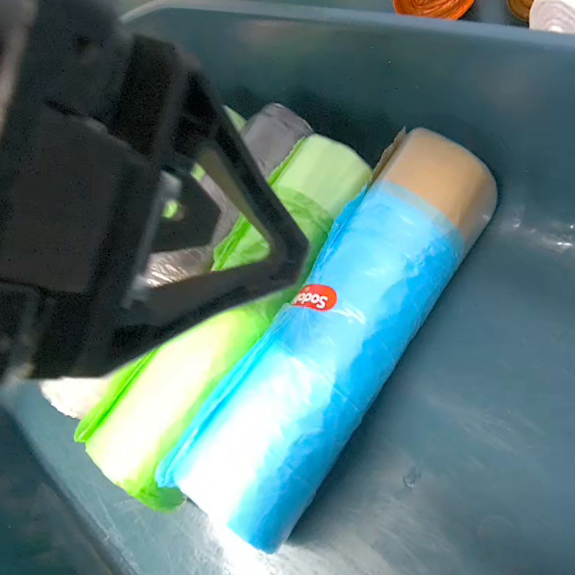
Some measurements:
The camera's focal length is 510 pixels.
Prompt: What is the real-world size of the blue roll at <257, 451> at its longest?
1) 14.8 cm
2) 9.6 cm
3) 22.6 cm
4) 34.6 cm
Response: 1

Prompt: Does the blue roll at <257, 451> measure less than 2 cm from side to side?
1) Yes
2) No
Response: 2

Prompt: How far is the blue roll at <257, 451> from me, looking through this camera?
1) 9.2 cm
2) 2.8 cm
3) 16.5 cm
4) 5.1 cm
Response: 3

